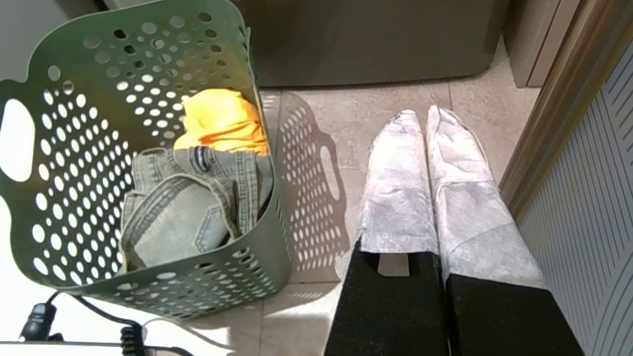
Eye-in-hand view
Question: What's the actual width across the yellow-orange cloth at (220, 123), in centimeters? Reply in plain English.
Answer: To fit around the yellow-orange cloth at (220, 123), the fingers should spread 12.7 cm.

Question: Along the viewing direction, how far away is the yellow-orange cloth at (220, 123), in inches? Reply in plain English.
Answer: Measured from the camera, the yellow-orange cloth at (220, 123) is 30.0 in away.

